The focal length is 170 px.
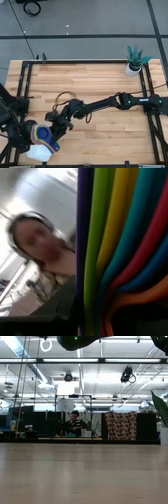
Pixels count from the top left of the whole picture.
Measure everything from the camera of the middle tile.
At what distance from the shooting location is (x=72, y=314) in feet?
0.201

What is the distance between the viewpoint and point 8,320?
34 millimetres

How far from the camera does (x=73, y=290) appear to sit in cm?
7.9

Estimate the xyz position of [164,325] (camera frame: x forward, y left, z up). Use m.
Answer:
(0.047, -0.022, -0.020)

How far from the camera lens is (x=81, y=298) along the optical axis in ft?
0.265

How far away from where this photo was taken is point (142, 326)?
58mm

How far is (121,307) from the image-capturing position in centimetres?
7.4

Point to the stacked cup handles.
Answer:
[147, 235]

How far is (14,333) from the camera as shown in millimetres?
35

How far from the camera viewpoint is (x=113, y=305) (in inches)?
3.08
